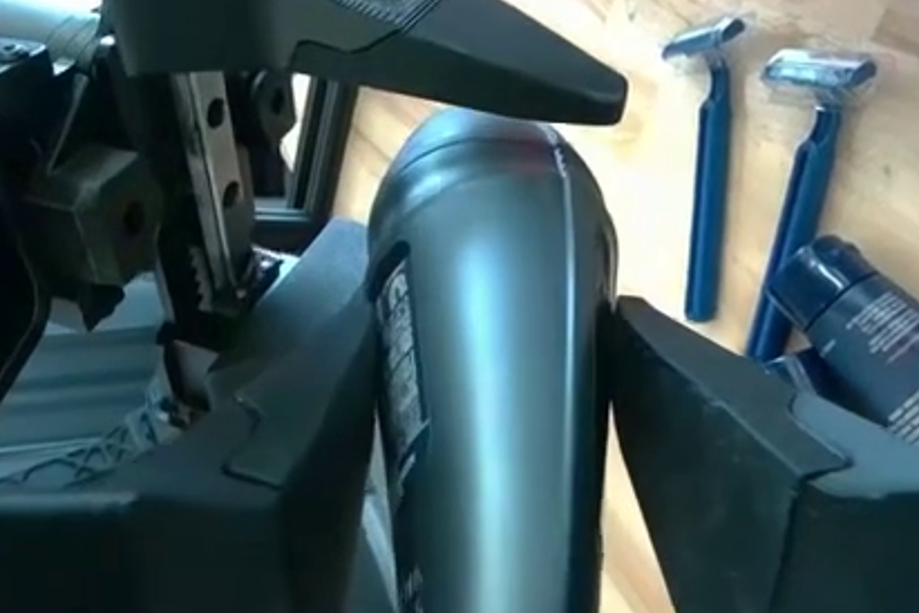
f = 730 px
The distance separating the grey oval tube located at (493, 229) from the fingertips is 0.021 m.
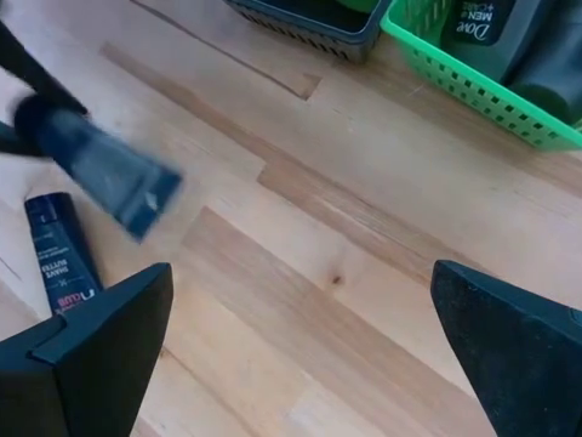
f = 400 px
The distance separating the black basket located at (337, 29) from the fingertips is 0.125 m.
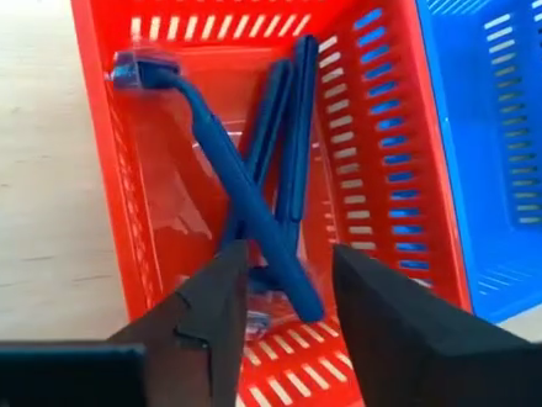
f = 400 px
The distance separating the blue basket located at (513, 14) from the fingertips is 0.199 m.
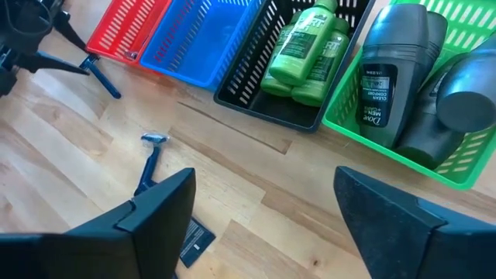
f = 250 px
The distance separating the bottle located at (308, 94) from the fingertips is 0.162 m.
